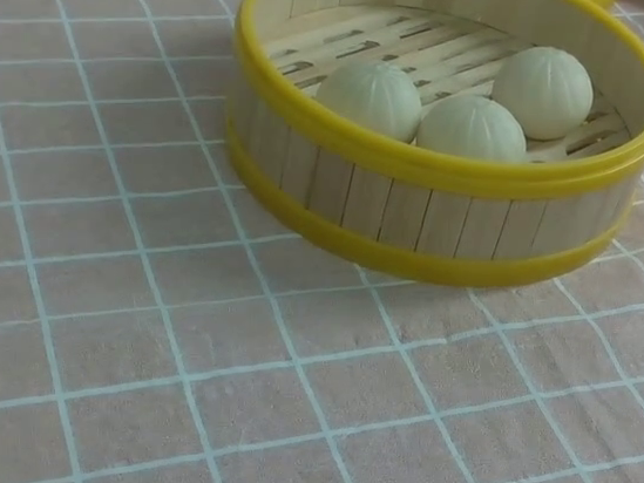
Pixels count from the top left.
which one is more distant point <219, 450> or point <555, 81>
Answer: Looking at point <219, 450> and point <555, 81>, the one further back is point <555, 81>.
Tell me how far it is between point <262, 469> and point <436, 32>.
Answer: The vector from point <262, 469> to point <436, 32> has a length of 0.321 m.
What is the depth value of point <169, 143>?
Answer: Relative to the camera, point <169, 143> sits at a depth of 0.565 m.
Depth reading at point <262, 469>?
Answer: The distance between the lens and point <262, 469> is 0.409 m.
How far is point <618, 305> from where the picture was taken?
Answer: Judging by eye, point <618, 305> is 0.532 m from the camera.
What is the depth value of point <625, 162>?
Answer: In camera coordinates, point <625, 162> has a depth of 0.511 m.
what depth is point <436, 32> at
Answer: Point <436, 32> sits 0.632 m from the camera.
Report the point-to-point distance between point <625, 162> and point <555, 81>.
Answer: A straight line from point <625, 162> to point <555, 81> would be 0.062 m long.
